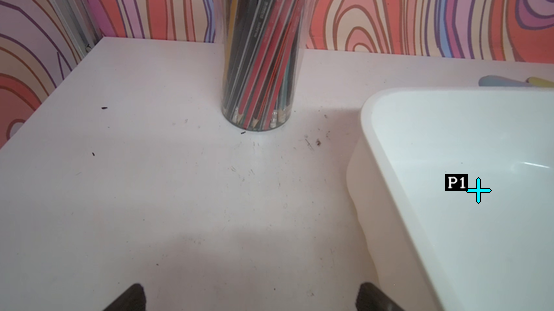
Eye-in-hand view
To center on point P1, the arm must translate right.
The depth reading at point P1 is 19.7 centimetres.
